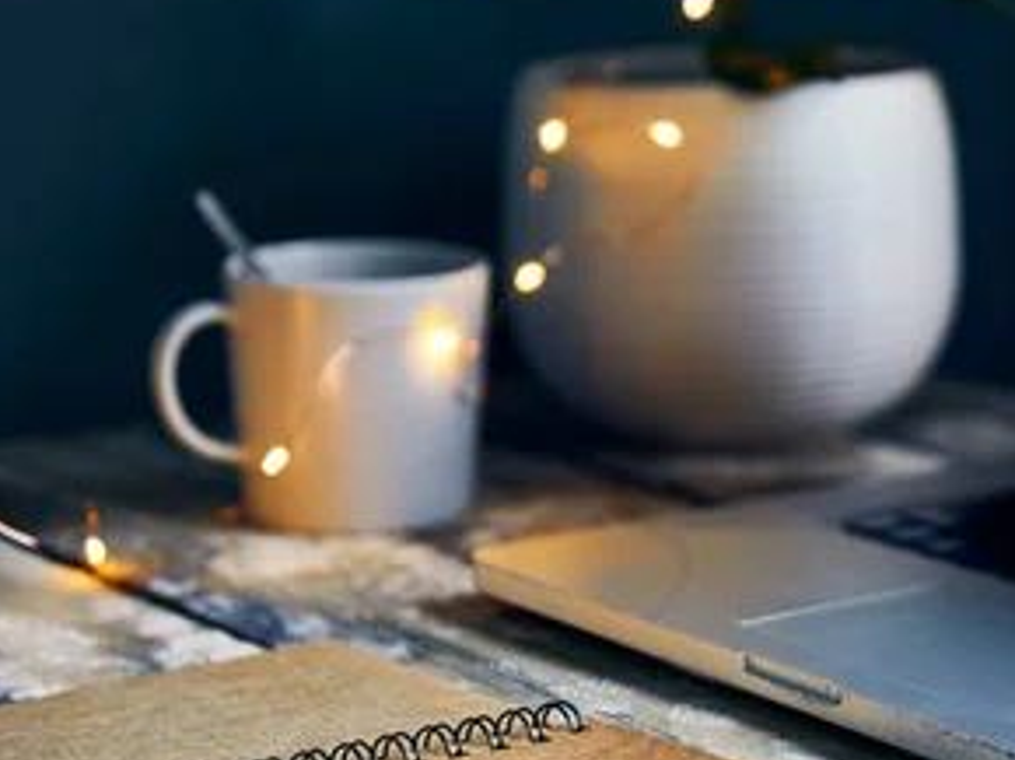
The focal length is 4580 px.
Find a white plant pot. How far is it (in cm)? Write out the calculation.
Location: (729, 243)
Endpoints: (505, 225), (957, 264)
Apparent size = sqrt((957 - 505)^2 + (264 - 225)^2) = 454 px
True size ≈ 15.8 cm
Depth = focal length * true size / apparent size = 4580 * 15.8 / 454 = 159.4 cm
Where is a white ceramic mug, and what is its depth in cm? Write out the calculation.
Location: (344, 383)
Endpoints: (155, 397), (481, 369)
Apparent size = sqrt((481 - 155)^2 + (397 - 369)^2) = 327 px
True size ≈ 10.8 cm
Depth = focal length * true size / apparent size = 4580 * 10.8 / 327 = 151.3 cm
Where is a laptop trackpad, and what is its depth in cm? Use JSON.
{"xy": [953, 646], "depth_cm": 133.1}
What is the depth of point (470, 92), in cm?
173.6
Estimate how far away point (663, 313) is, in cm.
158.5
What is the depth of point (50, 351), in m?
1.667
